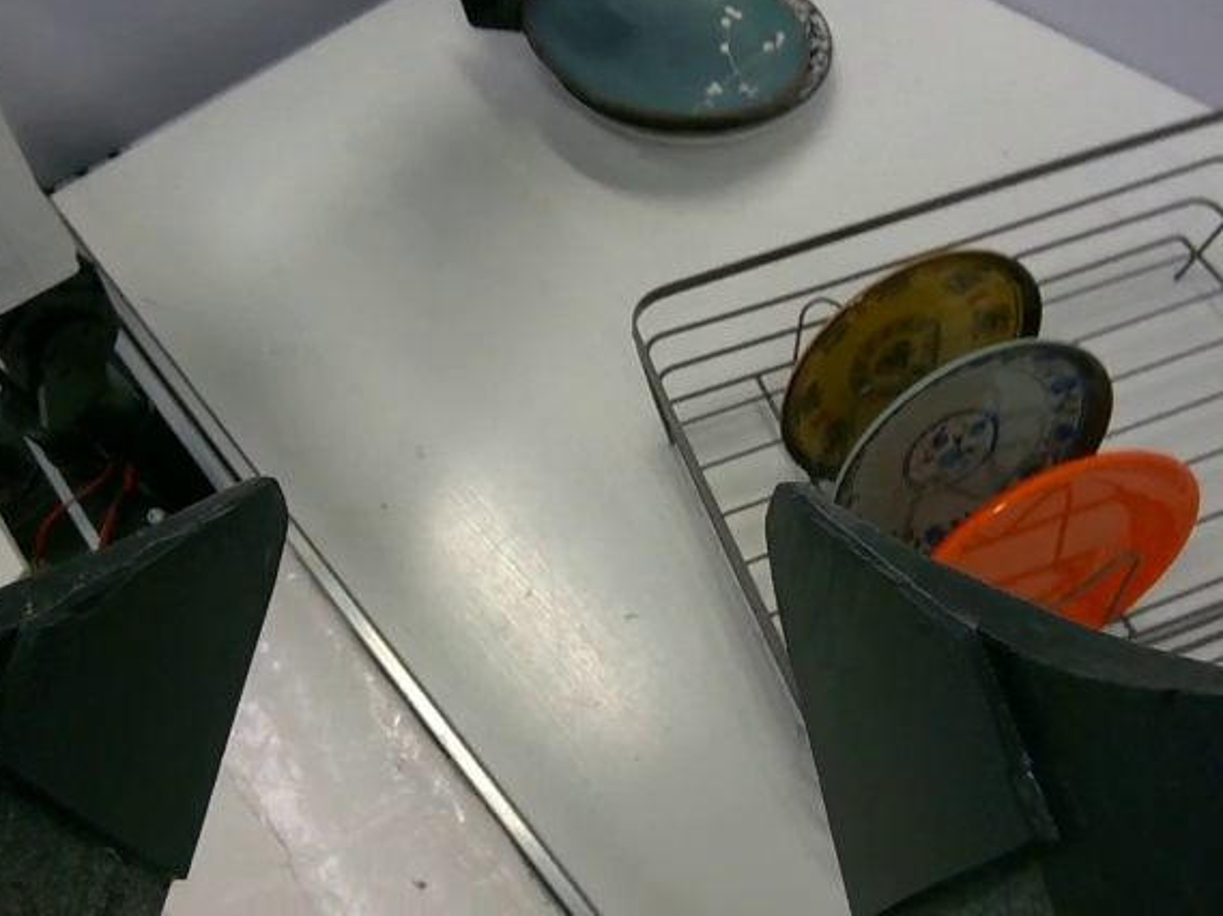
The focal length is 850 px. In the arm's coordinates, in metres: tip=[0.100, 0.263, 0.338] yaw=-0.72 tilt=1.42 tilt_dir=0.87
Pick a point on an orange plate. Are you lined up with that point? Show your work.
Orange plate: at (1077, 525)
Where the gripper would land, going straight down: (612, 766)
Gap right in the picture ≈ 0.213 m
Gap up in the picture ≈ 0.083 m
Picture right, in the arm's axes = (cos(yaw), sin(yaw)) = (cos(-0.72), sin(-0.72)) = (0.752, -0.659)
Picture up, in the arm's axes = (-sin(yaw), cos(yaw)) = (0.659, 0.752)
Move = gap right × picture right + gap up × picture up = 0.213 × (0.752, -0.659) + 0.083 × (0.659, 0.752) = (0.215, -0.078) m
New position = tip + move = (0.100, 0.263) + (0.215, -0.078) = (0.315, 0.185) m
Distance to move = √(0.215² + (-0.078)²) = 0.229 m
Lined up (within 0.02 m)? 0.229 ≥ 0.02, so no
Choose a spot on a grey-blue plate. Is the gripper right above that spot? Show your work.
Grey-blue plate: at (968, 448)
Where the gripper would land, going straight down: (612, 766)
Gap right in the picture ≈ 0.188 m
Gap up in the picture ≈ 0.138 m
Picture right, in the arm's axes = (cos(yaw), sin(yaw)) = (cos(-0.72), sin(-0.72)) = (0.752, -0.659)
Picture up, in the arm's axes = (-sin(yaw), cos(yaw)) = (0.659, 0.752)
Move = gap right × picture right + gap up × picture up = 0.188 × (0.752, -0.659) + 0.138 × (0.659, 0.752) = (0.232, -0.020) m
New position = tip + move = (0.100, 0.263) + (0.232, -0.020) = (0.332, 0.243) m
Distance to move = √(0.232² + (-0.020)²) = 0.233 m
Lined up (within 0.02 m)? 0.233 ≥ 0.02, so no
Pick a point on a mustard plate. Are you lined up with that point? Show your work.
Mustard plate: at (908, 360)
Where the gripper would land, going straight down: (612, 766)
Gap right in the picture ≈ 0.164 m
Gap up in the picture ≈ 0.185 m
Picture right, in the arm's axes = (cos(yaw), sin(yaw)) = (cos(-0.72), sin(-0.72)) = (0.752, -0.659)
Picture up, in the arm's axes = (-sin(yaw), cos(yaw)) = (0.659, 0.752)
Move = gap right × picture right + gap up × picture up = 0.164 × (0.752, -0.659) + 0.185 × (0.659, 0.752) = (0.245, 0.031) m
New position = tip + move = (0.100, 0.263) + (0.245, 0.031) = (0.345, 0.294) m
Distance to move = √(0.245² + 0.031²) = 0.247 m
Lined up (within 0.02 m)? 0.247 ≥ 0.02, so no
